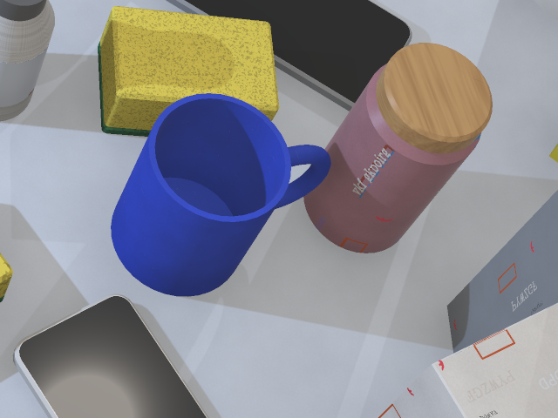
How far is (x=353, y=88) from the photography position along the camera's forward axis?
2.932ft

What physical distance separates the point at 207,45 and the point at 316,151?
0.097 m

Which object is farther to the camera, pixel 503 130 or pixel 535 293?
pixel 503 130

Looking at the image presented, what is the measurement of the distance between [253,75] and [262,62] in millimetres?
11

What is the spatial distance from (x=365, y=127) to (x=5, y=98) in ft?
0.613

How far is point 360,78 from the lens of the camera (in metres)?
0.898

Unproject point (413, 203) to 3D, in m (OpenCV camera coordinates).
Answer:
(0.069, -0.003, 0.800)

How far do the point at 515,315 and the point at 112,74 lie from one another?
0.244m

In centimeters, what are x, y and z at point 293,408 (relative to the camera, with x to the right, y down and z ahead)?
(0.7, 10.2, 79.5)

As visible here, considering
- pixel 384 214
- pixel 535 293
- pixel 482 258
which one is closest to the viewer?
pixel 535 293

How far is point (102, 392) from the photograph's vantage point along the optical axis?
0.758 meters

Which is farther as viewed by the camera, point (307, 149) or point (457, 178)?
point (457, 178)

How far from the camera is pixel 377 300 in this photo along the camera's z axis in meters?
0.841

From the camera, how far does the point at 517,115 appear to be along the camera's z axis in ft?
3.060

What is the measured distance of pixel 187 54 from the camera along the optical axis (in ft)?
2.723

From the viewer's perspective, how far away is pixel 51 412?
74.7 centimetres

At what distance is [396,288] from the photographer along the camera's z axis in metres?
0.848
